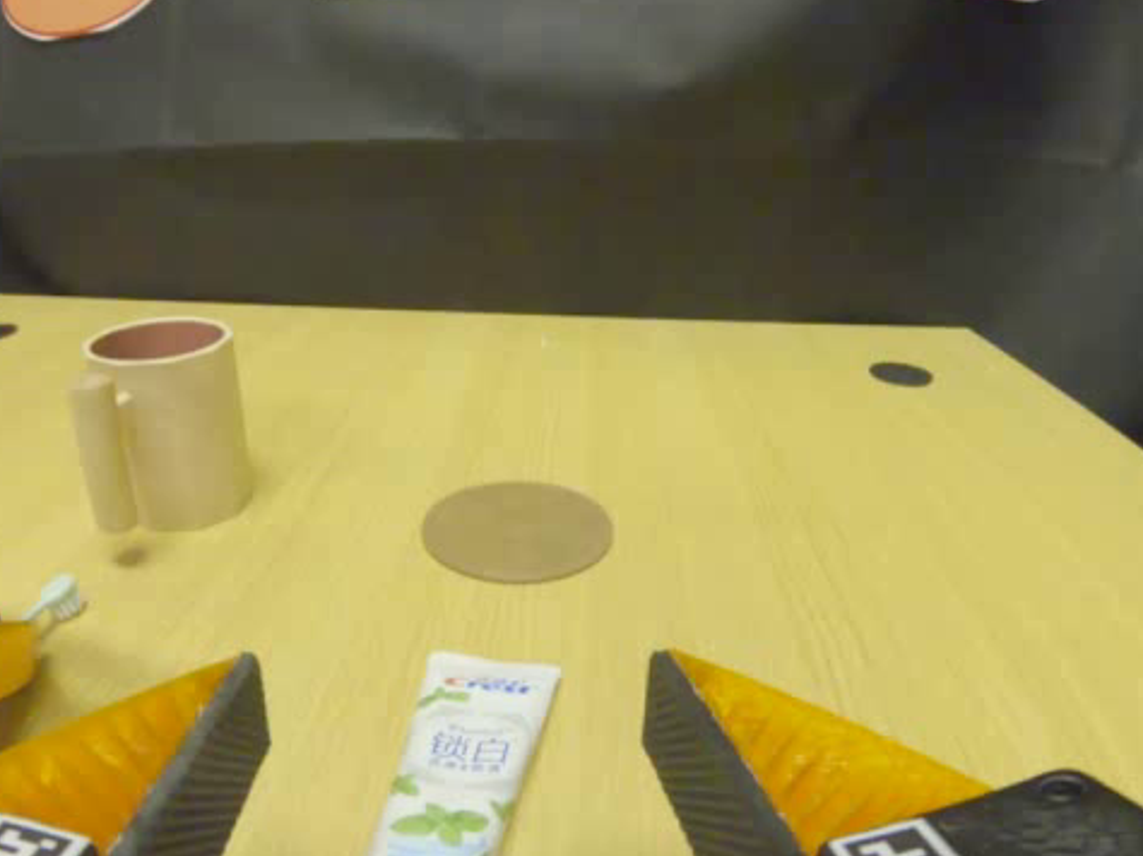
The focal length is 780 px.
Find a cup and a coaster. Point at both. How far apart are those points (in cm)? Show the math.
Cup: at (172, 421), depth ≈ 34.4 cm
Coaster: at (516, 535), depth ≈ 36.0 cm
Offset across the image ≈ 17.4 cm
Depth offset = 36.0 - 34.4 = 1.6 cm
Distance = √(offset across the image² + depth offset²) = √(17.4² + 1.6²) = 17.5 cm
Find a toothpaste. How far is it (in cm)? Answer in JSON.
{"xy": [448, 818], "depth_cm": 18.0}
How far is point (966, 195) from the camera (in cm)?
59.3
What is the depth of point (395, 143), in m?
0.698
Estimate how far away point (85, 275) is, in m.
0.808
